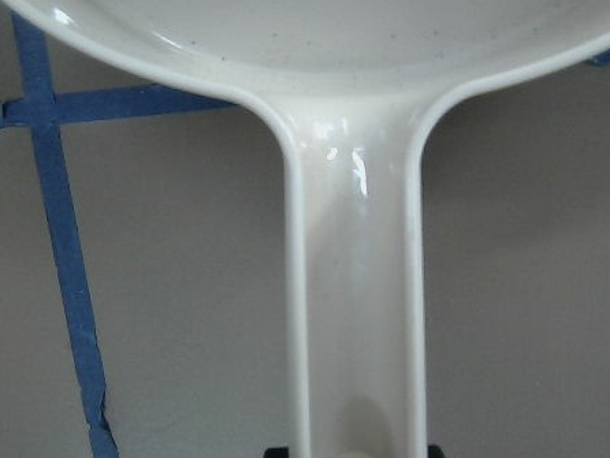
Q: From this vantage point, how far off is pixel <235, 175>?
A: 220 millimeters
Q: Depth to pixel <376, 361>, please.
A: 136 millimeters
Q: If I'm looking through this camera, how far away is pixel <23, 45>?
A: 213 millimeters
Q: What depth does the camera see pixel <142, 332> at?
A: 231 millimeters
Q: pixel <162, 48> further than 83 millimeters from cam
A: Yep
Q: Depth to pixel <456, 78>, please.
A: 147 millimeters
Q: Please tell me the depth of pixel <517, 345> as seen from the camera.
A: 230 millimeters
